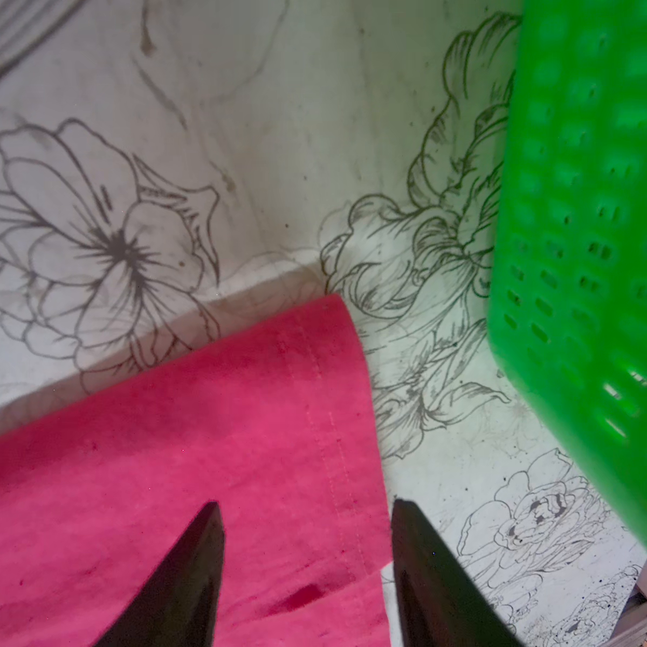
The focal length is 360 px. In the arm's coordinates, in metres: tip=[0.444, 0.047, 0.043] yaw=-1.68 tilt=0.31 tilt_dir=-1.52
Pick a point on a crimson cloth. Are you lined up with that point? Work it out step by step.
Crimson cloth: pixel (8, 549)
Spot straight below the gripper: (289, 452)
Gap right in the picture ≈ -0.080 m
Gap up in the picture ≈ -0.011 m
Picture right, in the arm's axes = (cos(yaw), sin(yaw)) = (cos(-1.68), sin(-1.68)) = (-0.109, -0.994)
Picture up, in the arm's axes = (-sin(yaw), cos(yaw)) = (0.994, -0.109)
Move = gap right × picture right + gap up × picture up = -0.080 × (-0.109, -0.994) + (-0.011) × (0.994, -0.109) = (-0.002, 0.081) m
Goal = tip + move = (0.444, 0.047) + (-0.002, 0.081) = (0.442, 0.128) m
Distance to move = √((-0.002)² + 0.081²) = 0.081 m
Lined up (within 0.02 m)? 0.081 ≥ 0.02, so no
